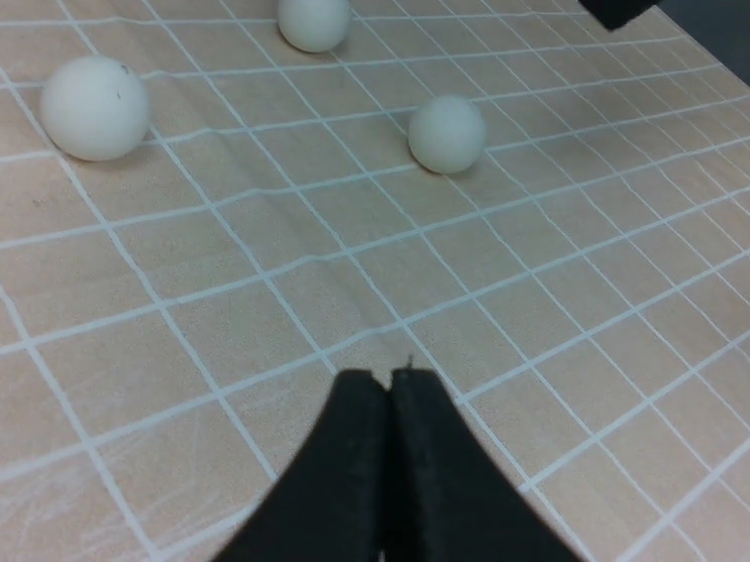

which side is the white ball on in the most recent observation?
left

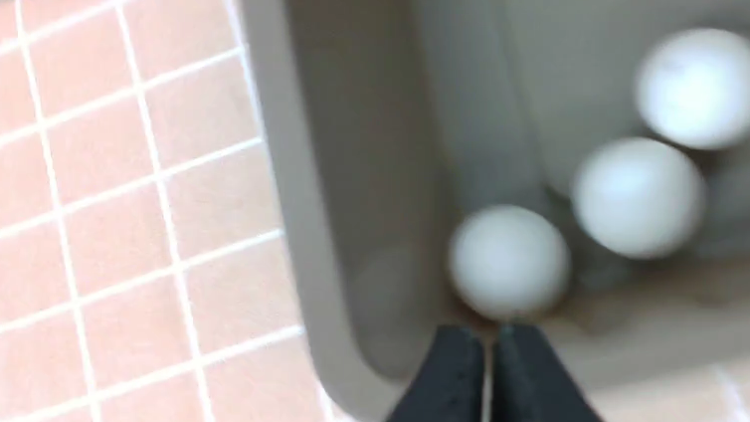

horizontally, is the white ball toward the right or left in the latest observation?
right

